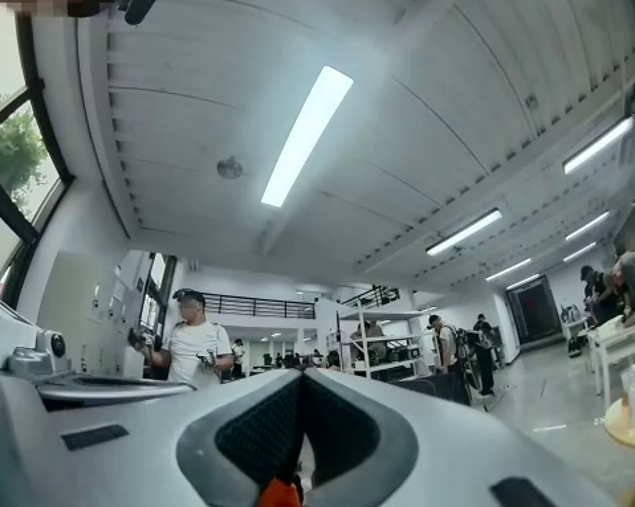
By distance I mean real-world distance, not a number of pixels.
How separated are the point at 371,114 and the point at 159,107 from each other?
1.697 m

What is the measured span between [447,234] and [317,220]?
2.128 meters

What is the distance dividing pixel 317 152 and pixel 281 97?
51.2cm

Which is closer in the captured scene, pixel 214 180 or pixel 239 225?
pixel 214 180

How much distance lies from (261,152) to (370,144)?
0.992 meters

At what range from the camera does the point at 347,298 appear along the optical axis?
225.98 inches

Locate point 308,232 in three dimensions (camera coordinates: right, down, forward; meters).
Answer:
(-0.131, -0.308, 2.880)

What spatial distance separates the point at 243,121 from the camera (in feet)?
4.651

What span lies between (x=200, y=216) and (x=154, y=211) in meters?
0.630

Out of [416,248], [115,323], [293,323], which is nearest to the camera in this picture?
[115,323]

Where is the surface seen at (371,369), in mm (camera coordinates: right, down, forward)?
(778, 1593, 2463)

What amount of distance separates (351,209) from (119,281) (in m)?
2.649

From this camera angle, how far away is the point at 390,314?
3.232m

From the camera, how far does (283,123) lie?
58.76 inches

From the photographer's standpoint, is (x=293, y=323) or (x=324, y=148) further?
(x=293, y=323)

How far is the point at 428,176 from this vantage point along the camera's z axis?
2084 mm

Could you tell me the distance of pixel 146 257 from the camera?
289.8cm

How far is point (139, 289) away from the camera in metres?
2.697

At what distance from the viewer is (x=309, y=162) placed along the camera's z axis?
162.2 cm

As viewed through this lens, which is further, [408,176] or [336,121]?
[408,176]

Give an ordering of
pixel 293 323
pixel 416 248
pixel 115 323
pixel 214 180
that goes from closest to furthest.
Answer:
pixel 115 323, pixel 214 180, pixel 416 248, pixel 293 323

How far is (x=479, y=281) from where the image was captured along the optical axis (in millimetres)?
4183

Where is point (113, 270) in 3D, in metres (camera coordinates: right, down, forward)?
(-1.779, 0.110, 1.246)
